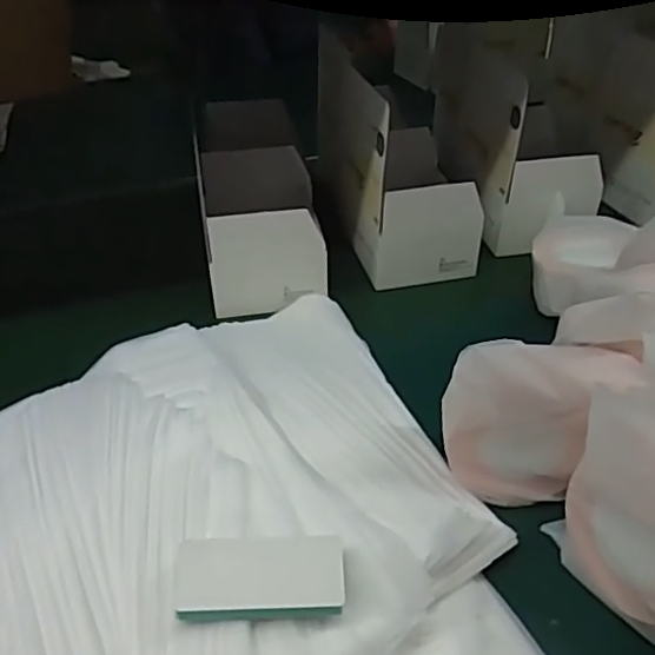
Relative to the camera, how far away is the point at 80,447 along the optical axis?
474 millimetres

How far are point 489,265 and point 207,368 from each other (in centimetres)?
38.3

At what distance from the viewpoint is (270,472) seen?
0.44 meters

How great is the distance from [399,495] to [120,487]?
18.2 cm

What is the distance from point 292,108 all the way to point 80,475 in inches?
45.25

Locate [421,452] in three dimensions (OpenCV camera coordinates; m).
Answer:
(0.071, 0.096, 0.517)

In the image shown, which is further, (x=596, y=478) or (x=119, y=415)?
(x=119, y=415)

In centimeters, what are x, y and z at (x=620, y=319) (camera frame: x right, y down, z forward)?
(20.6, -0.5, 47.8)

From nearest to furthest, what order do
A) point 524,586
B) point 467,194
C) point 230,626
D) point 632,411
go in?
point 230,626
point 632,411
point 524,586
point 467,194

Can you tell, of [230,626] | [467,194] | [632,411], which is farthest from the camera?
[467,194]

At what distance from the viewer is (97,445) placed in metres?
0.47

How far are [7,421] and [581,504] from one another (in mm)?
427

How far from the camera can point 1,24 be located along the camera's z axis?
152.4 centimetres

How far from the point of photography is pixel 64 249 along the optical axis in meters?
0.95

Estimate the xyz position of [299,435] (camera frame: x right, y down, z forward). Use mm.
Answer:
(-20, 76, 479)

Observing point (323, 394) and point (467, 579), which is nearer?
point (467, 579)

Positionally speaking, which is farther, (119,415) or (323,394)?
(323,394)

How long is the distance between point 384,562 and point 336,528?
0.04m

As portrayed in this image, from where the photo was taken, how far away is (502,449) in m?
0.48

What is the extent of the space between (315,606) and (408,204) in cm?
41.9

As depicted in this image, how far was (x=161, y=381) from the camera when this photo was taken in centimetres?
51.1

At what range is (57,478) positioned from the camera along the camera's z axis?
461 mm

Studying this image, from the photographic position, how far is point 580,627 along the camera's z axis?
0.43 meters
